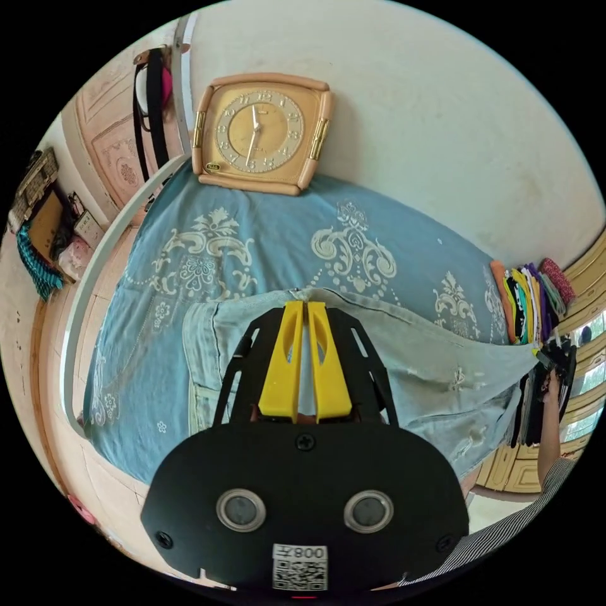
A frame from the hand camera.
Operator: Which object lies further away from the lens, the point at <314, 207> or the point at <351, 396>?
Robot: The point at <314, 207>
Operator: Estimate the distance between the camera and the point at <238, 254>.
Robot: 31.0 cm
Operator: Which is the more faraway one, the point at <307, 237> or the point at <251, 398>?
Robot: The point at <307, 237>
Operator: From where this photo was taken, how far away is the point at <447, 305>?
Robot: 36.8 cm
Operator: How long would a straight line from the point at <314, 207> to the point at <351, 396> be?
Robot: 41.7 cm
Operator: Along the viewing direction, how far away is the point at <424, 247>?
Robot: 41.3 cm
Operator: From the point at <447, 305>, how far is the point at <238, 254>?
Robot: 50.4 cm
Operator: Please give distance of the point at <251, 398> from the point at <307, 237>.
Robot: 34.0 cm
